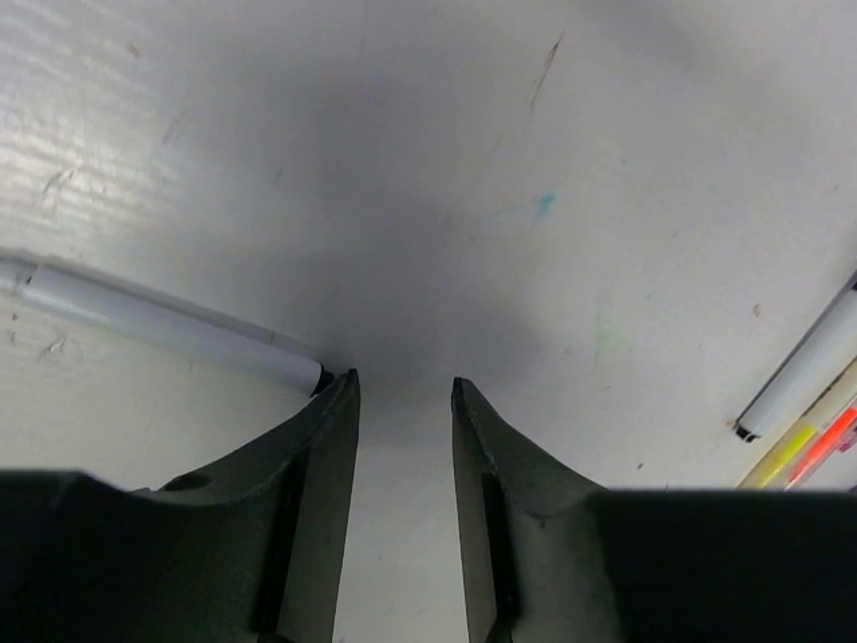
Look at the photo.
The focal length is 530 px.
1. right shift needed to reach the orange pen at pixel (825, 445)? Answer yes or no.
Yes.
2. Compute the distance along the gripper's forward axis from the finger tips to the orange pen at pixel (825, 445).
I'd say 3.1 cm.
